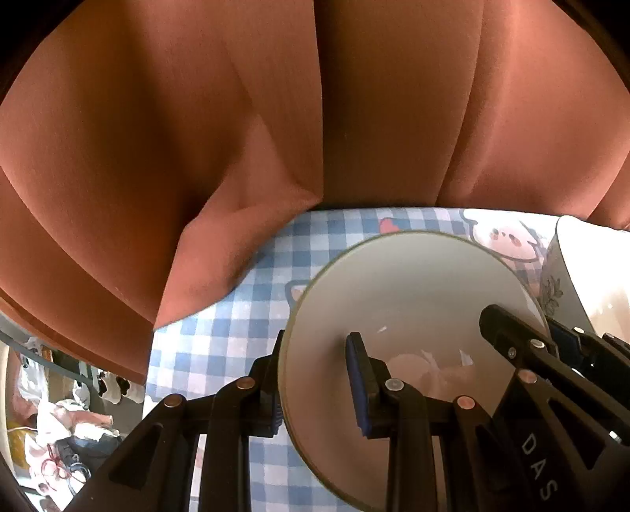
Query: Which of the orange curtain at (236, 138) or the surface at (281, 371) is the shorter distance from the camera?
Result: The surface at (281, 371).
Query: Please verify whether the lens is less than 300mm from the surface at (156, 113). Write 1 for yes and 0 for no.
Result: 1
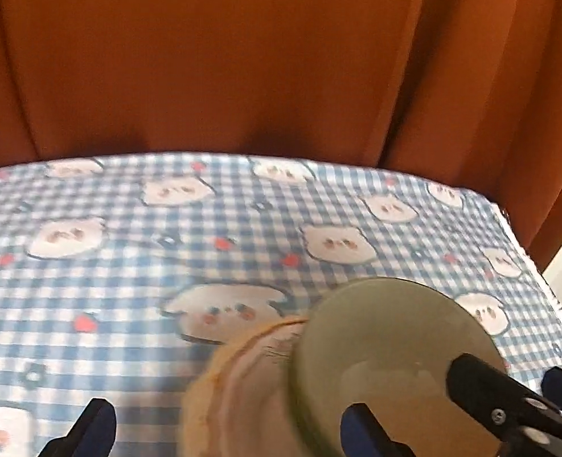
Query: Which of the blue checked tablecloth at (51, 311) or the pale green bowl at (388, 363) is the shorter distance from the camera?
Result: The pale green bowl.
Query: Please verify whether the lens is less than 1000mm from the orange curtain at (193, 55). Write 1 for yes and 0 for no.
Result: 1
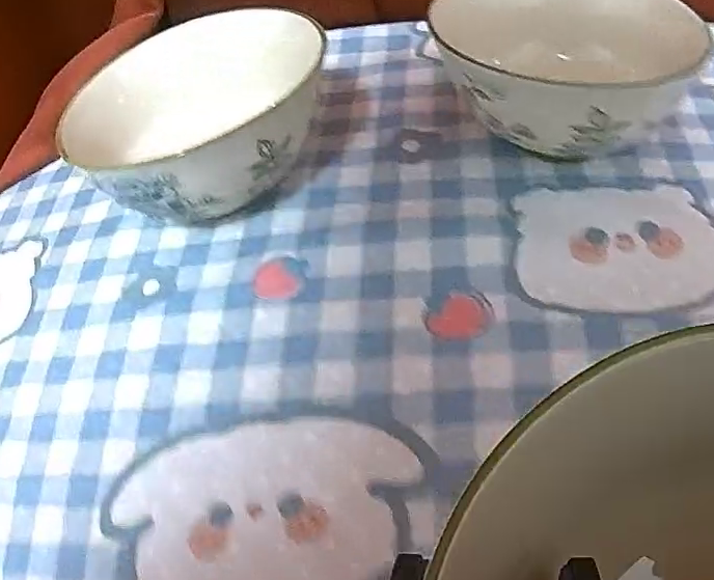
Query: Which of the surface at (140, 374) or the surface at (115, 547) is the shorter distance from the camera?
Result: The surface at (115, 547).
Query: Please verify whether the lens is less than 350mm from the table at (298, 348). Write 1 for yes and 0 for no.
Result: 1
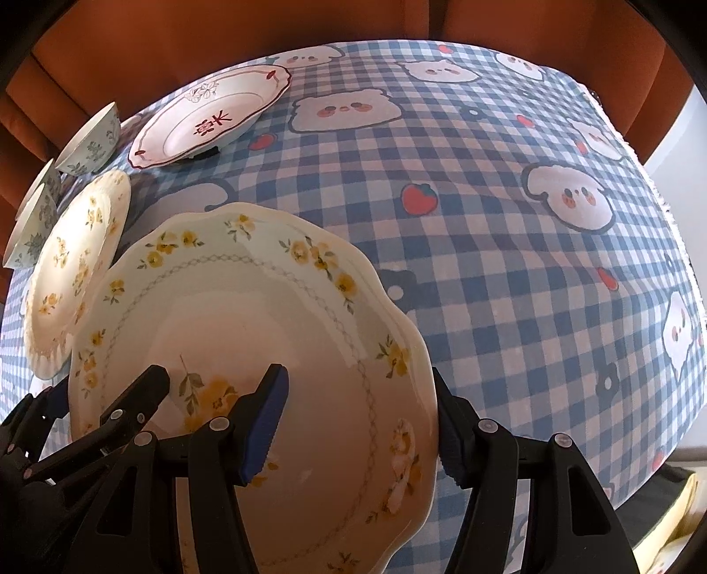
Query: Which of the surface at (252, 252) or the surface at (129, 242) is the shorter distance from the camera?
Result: The surface at (252, 252).
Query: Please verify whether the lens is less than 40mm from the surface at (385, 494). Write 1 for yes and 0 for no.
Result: 0
